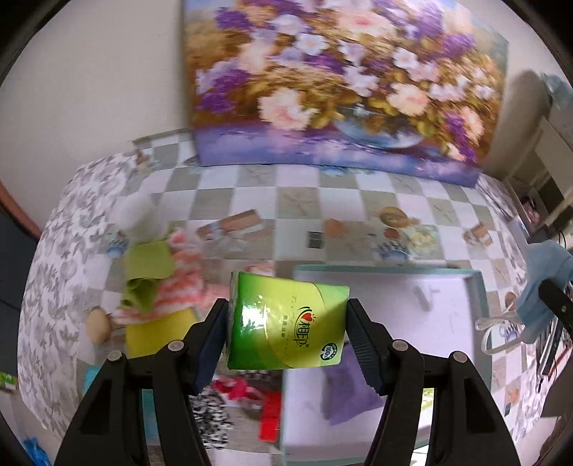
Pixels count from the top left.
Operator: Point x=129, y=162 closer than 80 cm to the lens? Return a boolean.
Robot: True
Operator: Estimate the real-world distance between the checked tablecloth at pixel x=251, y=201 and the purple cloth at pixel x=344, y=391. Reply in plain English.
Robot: The distance is about 28.2 cm.
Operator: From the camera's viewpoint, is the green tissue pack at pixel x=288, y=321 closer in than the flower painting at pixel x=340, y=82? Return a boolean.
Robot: True
